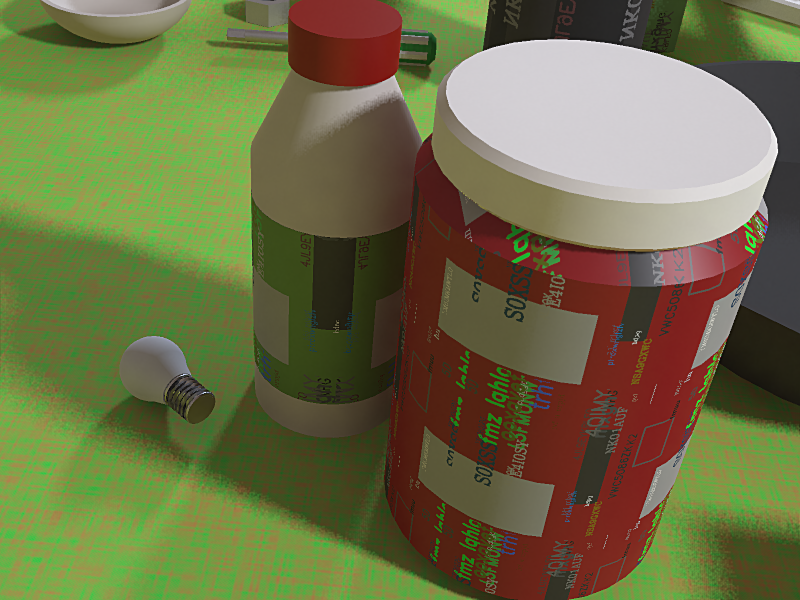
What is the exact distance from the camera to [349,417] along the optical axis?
313mm

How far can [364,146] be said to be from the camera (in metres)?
0.26

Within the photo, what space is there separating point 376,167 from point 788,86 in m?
0.30

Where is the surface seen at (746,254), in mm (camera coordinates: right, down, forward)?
(75, -10, 212)

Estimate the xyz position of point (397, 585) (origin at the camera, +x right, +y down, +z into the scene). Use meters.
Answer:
(-0.001, 0.080, 0.274)

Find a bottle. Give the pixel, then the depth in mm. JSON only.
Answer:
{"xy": [332, 221], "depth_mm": 266}

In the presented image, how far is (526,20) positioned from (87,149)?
219mm

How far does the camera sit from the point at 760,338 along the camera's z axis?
325 mm

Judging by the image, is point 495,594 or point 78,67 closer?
point 495,594

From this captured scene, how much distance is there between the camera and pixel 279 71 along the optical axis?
1.741ft

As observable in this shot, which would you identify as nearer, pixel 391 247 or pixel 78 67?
pixel 391 247

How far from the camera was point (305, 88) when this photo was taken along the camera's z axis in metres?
0.26

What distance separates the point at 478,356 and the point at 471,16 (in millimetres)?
438

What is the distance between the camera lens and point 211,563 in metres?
0.28

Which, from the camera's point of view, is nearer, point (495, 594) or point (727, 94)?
point (727, 94)

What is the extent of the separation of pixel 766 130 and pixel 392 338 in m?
0.13

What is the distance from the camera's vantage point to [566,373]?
0.21 m

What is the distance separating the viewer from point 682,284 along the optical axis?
0.20 m

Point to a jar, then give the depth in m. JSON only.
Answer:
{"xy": [566, 307], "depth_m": 0.205}
